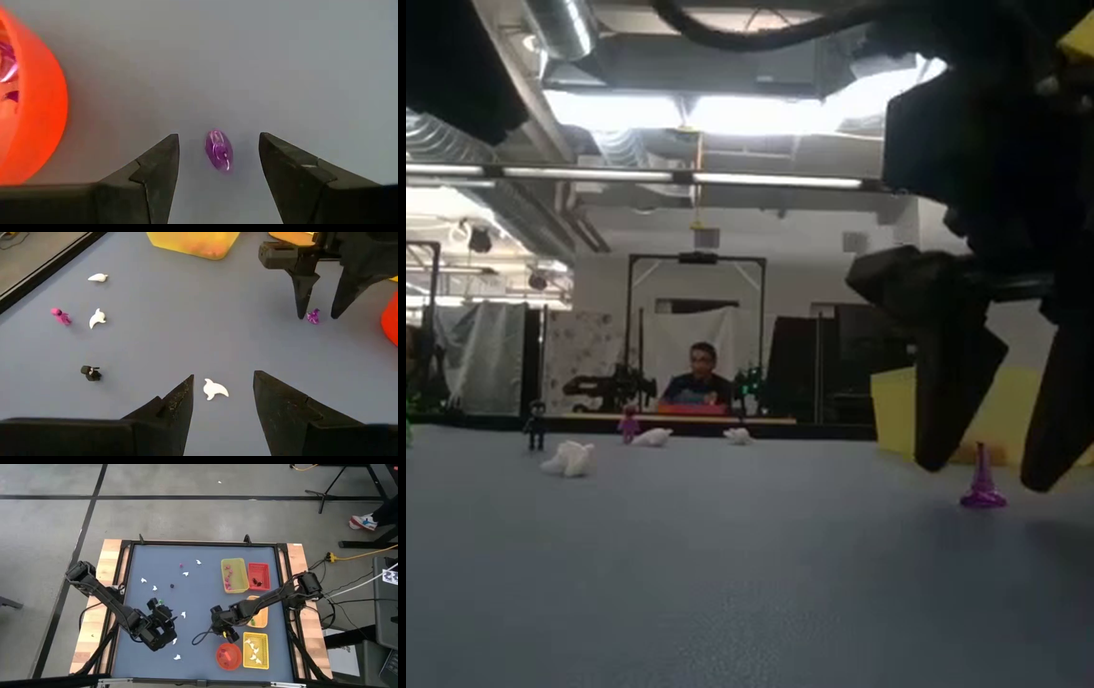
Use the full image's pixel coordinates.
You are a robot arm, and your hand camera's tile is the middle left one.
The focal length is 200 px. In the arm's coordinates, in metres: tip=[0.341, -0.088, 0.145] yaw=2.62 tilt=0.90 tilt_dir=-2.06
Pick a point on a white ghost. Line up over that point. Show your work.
White ghost: pixel (216, 389)
Spot straight below the gripper: (215, 429)
Offset right in the image ≈ 0.004 m
Offset up in the image ≈ 0.046 m
Image right, in the arm's axes = (cos(yaw), sin(yaw)) = (cos(2.62), sin(2.62)) = (-0.867, 0.498)
Image up, in the arm's axes = (-sin(yaw), cos(yaw)) = (-0.498, -0.867)
Move = offset right × image right + offset up × image up = 0.004 × (-0.867, 0.498) + 0.046 × (-0.498, -0.867) = (-0.026, -0.038) m
Target = tip + move = (0.341, -0.088) + (-0.026, -0.038) = (0.315, -0.126) m
Length of the move = √((-0.026)² + (-0.038)²) = 0.046 m
Lined up before the move (within 0.02 m)? 0.046 ≥ 0.02, so no
